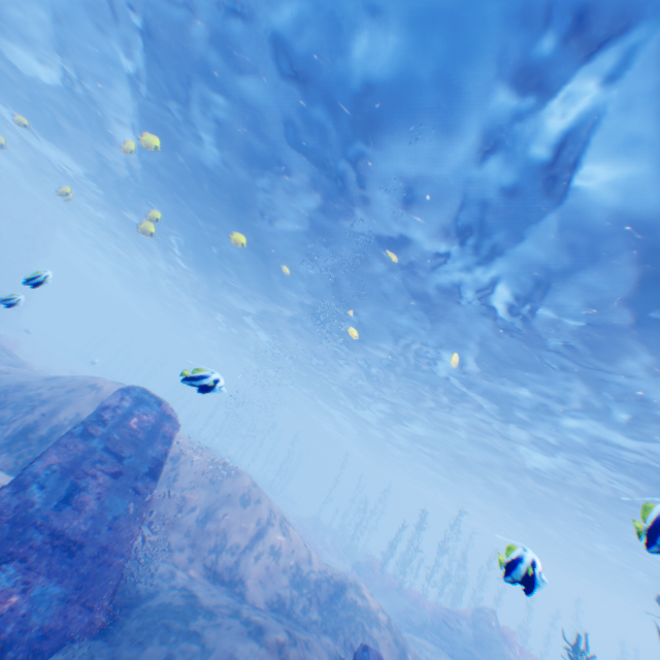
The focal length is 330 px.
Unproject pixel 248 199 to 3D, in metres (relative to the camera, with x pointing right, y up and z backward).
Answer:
(-3.77, 6.00, -15.17)

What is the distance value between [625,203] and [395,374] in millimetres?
16755

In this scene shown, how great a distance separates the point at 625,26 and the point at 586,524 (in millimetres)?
34118

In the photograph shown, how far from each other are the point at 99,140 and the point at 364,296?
17.1 meters

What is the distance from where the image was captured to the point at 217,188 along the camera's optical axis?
1580 centimetres

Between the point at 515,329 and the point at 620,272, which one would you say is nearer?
the point at 620,272

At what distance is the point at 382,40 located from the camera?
24.0ft

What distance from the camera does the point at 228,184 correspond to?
15016 mm

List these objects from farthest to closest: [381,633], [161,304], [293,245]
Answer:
[161,304]
[293,245]
[381,633]

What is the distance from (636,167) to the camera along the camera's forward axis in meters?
6.73

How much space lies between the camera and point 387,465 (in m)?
61.6

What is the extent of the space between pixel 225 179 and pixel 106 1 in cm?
619

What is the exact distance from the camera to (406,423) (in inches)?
1230

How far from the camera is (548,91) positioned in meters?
6.52

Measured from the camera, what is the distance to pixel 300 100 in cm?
960

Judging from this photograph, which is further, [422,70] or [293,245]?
[293,245]

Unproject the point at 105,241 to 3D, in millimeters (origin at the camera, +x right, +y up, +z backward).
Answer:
(-25212, 9911, -37094)

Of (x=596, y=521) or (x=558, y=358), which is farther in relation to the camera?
(x=596, y=521)

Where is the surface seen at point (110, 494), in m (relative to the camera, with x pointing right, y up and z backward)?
(-4.31, -3.24, -6.50)

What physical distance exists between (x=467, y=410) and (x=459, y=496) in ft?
111

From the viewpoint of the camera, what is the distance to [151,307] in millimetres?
60000

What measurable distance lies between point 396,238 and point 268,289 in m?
12.5

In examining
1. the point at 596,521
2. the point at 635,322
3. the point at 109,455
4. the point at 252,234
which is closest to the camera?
the point at 109,455
